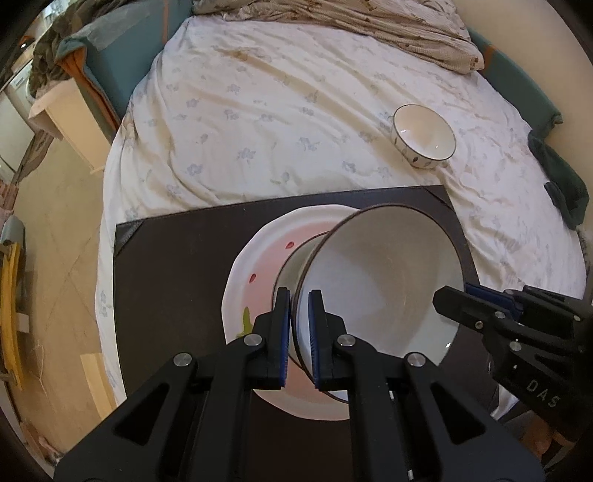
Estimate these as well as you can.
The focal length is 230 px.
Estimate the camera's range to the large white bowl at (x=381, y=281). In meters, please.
0.139 meters

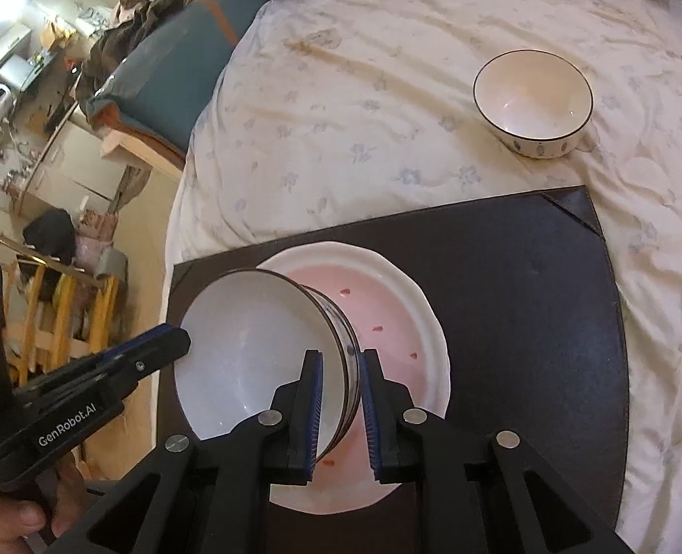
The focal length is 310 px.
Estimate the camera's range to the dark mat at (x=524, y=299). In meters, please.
0.188 meters

